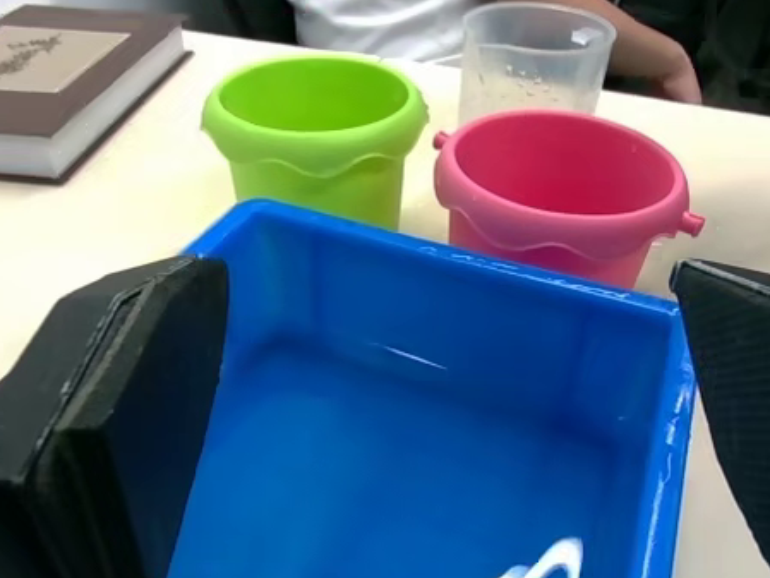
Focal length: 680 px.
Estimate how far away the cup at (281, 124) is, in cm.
32.5
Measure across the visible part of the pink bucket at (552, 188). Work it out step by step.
Actual size ≈ 11.5 cm
Edge pixels: (438, 161), (703, 224)
Size in pixels = √((703 − 438)² + (224 − 161)²) = 272 px
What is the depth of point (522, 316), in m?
0.255
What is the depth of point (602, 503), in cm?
25.3
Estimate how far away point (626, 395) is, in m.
0.255
